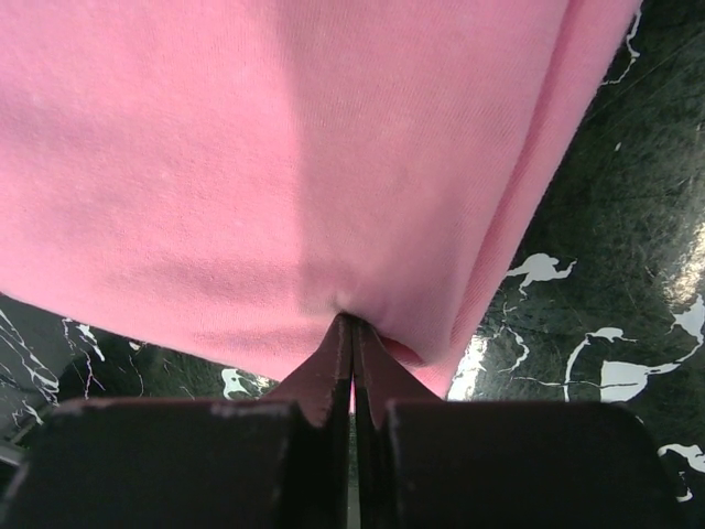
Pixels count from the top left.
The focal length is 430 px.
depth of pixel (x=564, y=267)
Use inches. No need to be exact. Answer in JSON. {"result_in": 5}
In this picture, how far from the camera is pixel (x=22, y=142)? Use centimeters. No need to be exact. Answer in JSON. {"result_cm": 13}
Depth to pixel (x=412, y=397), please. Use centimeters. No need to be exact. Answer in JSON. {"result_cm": 8}
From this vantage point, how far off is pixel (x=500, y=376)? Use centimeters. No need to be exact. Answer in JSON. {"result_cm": 15}
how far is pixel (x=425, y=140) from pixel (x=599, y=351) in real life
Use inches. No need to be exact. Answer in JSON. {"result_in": 3}
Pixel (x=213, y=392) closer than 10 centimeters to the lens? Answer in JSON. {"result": false}
